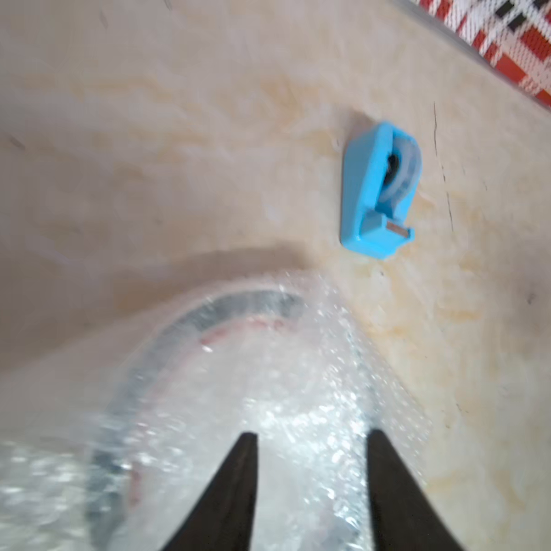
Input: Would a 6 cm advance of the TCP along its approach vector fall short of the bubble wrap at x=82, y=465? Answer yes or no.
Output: No
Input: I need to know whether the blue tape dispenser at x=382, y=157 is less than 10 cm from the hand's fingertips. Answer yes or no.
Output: No
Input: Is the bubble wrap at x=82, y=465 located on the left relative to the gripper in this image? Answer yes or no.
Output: Yes
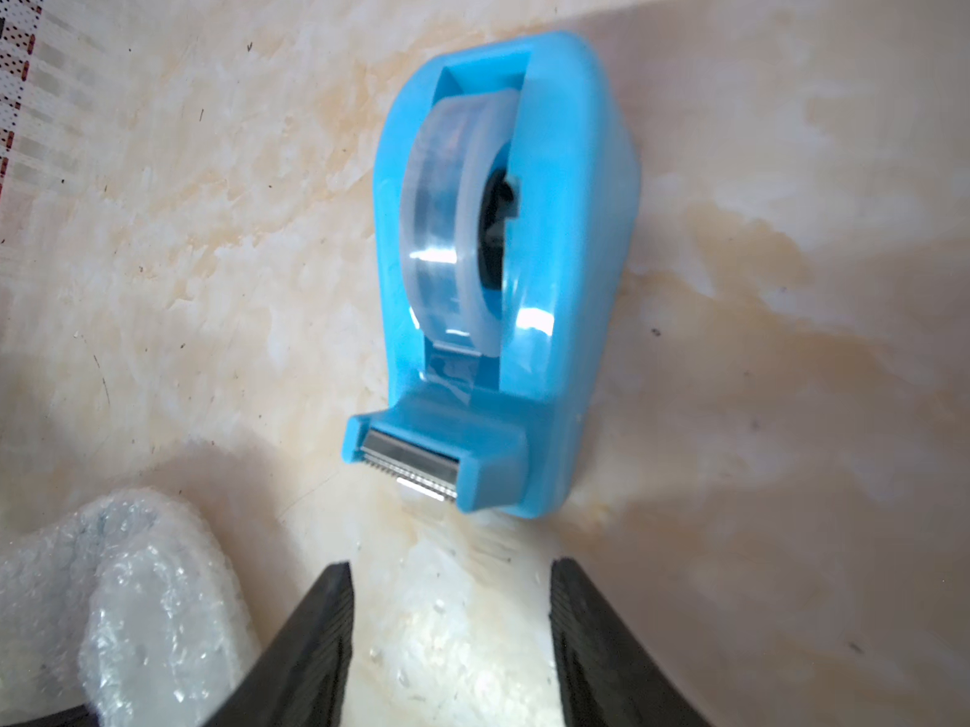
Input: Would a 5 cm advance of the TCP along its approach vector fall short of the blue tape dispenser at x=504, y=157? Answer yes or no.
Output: No
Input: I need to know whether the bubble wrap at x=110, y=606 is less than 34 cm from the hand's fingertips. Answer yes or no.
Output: Yes
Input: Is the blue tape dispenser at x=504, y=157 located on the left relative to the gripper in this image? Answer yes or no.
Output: No
